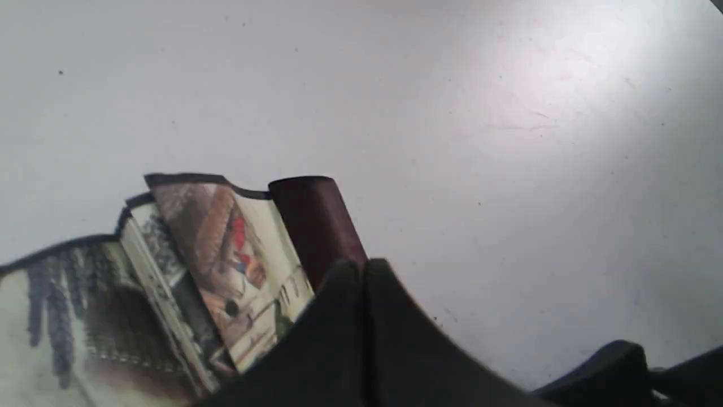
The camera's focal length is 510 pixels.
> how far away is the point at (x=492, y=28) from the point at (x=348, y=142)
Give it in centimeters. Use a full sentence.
A straight line from the point at (x=348, y=142) to the point at (x=492, y=28) would be 15 cm long.
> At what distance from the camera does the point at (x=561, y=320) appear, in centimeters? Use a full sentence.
From the look of it, the point at (x=561, y=320) is 20 cm from the camera.
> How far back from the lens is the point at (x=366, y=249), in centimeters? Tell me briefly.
The point at (x=366, y=249) sits 18 cm from the camera.
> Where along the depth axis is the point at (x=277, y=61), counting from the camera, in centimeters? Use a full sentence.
The range from the camera to the point at (x=277, y=61) is 21 cm.
